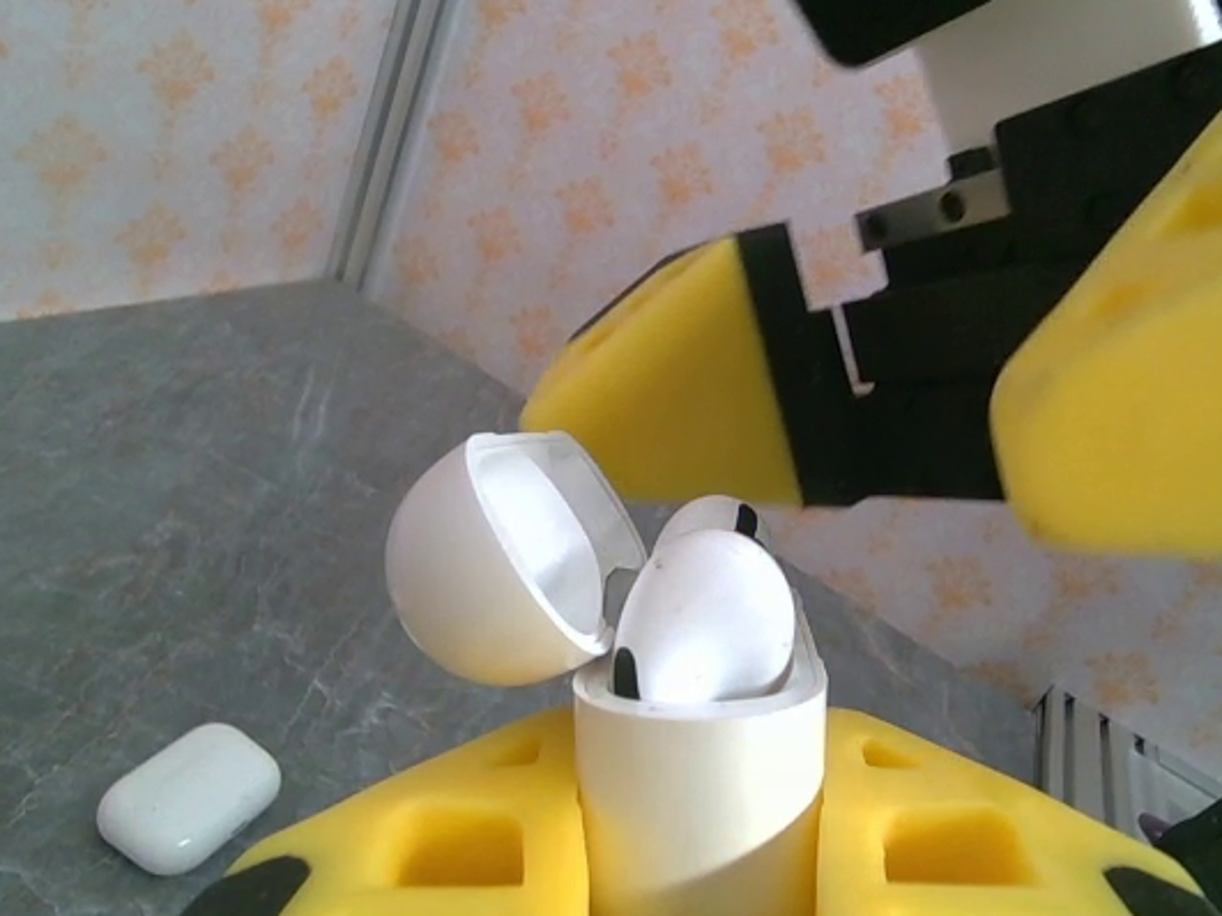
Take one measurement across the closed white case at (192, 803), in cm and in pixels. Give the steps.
Real span ≈ 4.4 cm
Edge pixels: (154, 756), (225, 844)
Apparent span = √((225 - 154)² + (844 - 756)²) = 113 px
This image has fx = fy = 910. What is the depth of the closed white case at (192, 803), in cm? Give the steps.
Distance = focal length · real span / apparent span = 910 · 4.4 / 113 = 35.4 cm
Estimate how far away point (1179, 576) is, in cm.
66.6
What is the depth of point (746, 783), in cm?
6.7
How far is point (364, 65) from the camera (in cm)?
76.7
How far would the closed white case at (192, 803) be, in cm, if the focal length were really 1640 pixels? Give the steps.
Distance = focal length · real span / apparent span = 1640 · 4.4 / 113 = 63.9 cm
